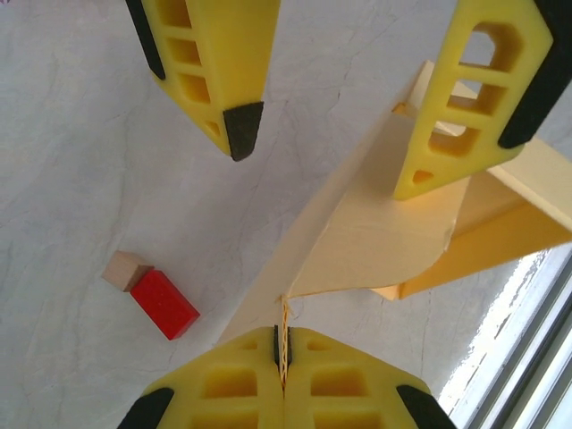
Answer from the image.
Range to the paper box seen at (375, 235)? about 11 centimetres
The point at (387, 64) is further than the point at (455, 415) by how much? about 7 centimetres
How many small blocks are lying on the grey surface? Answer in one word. Two
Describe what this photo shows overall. Yellow gripper fingers with black parts appear at the top and bottom of the view, over a grey marbled surface. The fingers at the bottom are closed on the edge of a tan cardboard piece, which appears to be part of the box on the right. A red block and a light wooden block lie together at the lower left, and metallic rails run along the lower right.
How much distance separates the camera from the point at (90, 133)? about 41 centimetres
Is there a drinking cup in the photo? No, there is no drinking cup in the photo.
